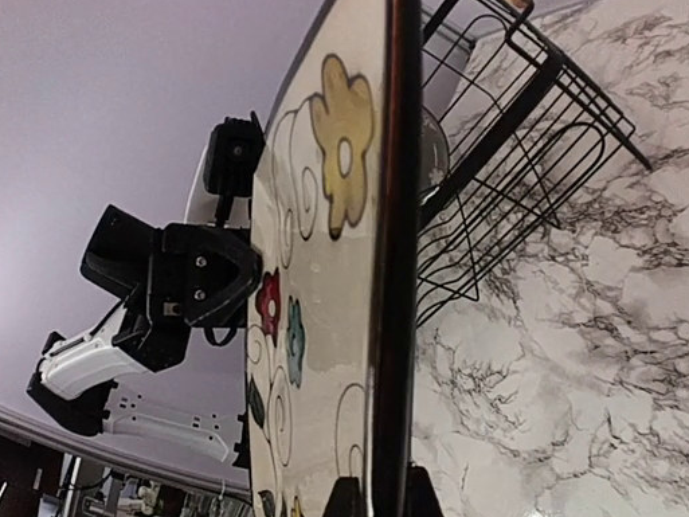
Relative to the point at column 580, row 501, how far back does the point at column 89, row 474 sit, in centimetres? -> 57.5
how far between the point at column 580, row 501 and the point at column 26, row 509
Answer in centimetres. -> 492.1
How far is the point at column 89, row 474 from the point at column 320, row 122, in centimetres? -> 106.3
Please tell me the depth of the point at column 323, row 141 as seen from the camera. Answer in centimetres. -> 13.3
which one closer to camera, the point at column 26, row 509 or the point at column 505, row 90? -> point at column 505, row 90
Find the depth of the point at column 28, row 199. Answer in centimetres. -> 66.8
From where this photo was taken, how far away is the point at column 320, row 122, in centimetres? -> 13.4
